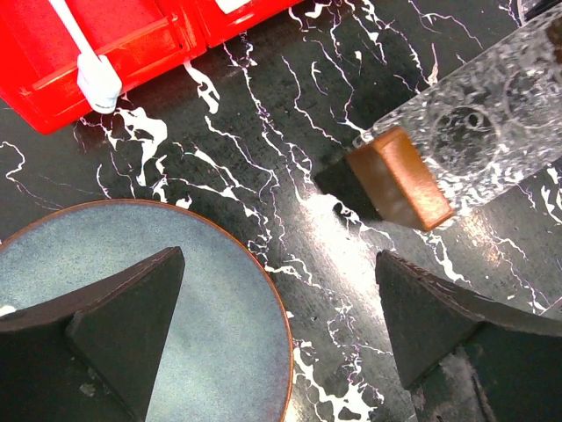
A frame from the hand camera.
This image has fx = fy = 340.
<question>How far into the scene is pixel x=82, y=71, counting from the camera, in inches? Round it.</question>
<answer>~8 inches.</answer>
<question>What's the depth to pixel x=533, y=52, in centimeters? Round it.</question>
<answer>~19 centimeters.</answer>
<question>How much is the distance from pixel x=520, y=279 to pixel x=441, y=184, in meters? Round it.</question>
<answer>~0.15 meters.</answer>
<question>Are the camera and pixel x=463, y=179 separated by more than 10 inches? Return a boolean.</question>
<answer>False</answer>
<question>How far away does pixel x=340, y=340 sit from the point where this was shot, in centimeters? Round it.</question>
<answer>~26 centimeters.</answer>
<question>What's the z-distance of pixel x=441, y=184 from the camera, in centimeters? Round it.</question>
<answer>~20 centimeters.</answer>
